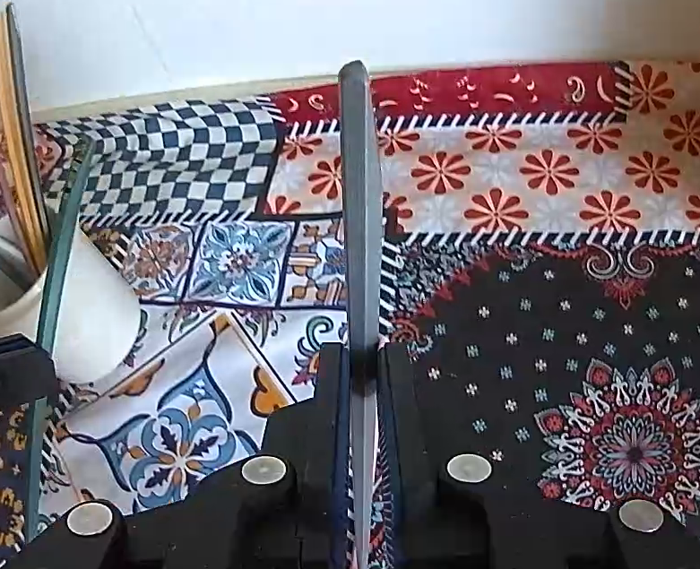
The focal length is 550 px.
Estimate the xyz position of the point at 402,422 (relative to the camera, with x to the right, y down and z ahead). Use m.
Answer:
(0.009, 0.024, 0.094)

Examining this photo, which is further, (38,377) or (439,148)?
(439,148)

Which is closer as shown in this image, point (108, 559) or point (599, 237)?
point (108, 559)

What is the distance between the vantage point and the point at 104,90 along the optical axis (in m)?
0.427

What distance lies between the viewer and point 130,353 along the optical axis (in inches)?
13.47

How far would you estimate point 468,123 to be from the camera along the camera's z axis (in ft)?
1.241

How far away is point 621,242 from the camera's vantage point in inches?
12.09

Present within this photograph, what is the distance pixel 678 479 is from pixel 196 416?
0.266m

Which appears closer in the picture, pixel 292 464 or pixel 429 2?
pixel 292 464

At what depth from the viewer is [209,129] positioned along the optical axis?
0.429 metres

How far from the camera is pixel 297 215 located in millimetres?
374

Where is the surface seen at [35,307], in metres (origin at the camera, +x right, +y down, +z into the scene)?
(-0.168, 0.016, 0.263)

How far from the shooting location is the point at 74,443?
31.4cm

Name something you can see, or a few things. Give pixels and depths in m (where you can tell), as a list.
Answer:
- cup [83, 314]: 0.299 m
- grey chopstick [361, 207]

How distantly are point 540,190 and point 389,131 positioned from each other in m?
0.122

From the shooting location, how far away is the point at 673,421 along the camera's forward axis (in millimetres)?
246

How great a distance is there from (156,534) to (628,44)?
1.208 ft

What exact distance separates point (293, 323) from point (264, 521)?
252mm
